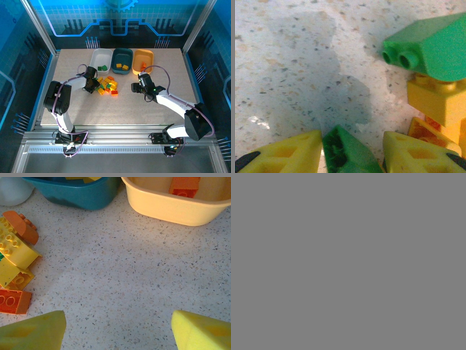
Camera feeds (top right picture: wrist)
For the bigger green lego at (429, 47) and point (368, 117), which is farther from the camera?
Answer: Point (368, 117)
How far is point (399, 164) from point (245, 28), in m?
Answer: About 0.094 m
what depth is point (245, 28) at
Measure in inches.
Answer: About 2.5 in
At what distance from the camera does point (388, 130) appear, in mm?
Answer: About 109 mm
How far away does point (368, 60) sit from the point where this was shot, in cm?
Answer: About 8.6 cm
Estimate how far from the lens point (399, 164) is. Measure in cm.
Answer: About 6.3 cm
